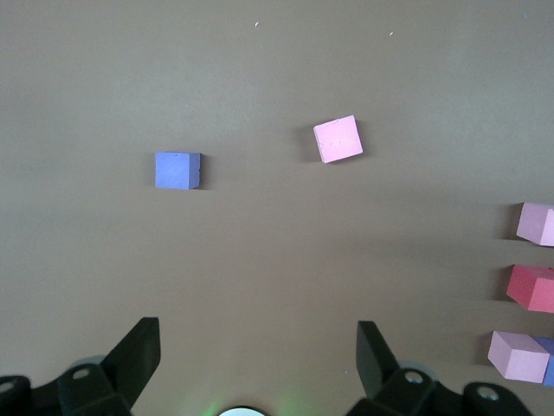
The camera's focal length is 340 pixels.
[request] Scanning the photo from the right edge inward, does the loose purple block at pixel (x=177, y=169) show up later than the loose pink block at pixel (x=338, y=139)?
[reply] yes
[request] If the loose purple block at pixel (x=177, y=169) started tipping sideways toward the loose pink block at pixel (x=338, y=139), which side of the loose purple block at pixel (x=177, y=169), left or right as the camera sees it, would need a brace?
[reply] right
